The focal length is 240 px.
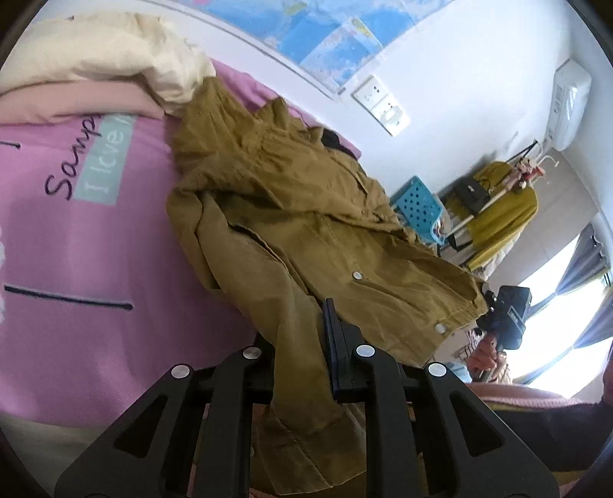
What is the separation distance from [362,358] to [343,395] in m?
0.014

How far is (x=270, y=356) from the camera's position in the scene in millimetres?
80

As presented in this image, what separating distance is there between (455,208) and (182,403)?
1442 millimetres

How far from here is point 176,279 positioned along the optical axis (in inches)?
6.76

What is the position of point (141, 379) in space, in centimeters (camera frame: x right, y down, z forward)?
(-11.0, 8.8, 11.0)

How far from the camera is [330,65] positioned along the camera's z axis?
17.48 inches

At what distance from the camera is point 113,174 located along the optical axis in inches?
6.59

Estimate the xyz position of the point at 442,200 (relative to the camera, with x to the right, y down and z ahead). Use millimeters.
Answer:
(814, -276, 1237)

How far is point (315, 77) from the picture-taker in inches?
18.42

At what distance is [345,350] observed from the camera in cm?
8.1

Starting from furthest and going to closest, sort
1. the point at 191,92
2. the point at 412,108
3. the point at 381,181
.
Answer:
the point at 381,181 > the point at 412,108 > the point at 191,92

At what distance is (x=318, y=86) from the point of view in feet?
1.615

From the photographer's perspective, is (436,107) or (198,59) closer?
(198,59)

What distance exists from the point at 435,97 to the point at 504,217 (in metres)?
0.753

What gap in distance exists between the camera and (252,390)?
0.212ft

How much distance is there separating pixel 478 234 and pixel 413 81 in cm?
87.1

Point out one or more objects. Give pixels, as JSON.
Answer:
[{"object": "pink bed", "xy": [96, 268]}]

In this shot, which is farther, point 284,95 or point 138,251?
point 284,95
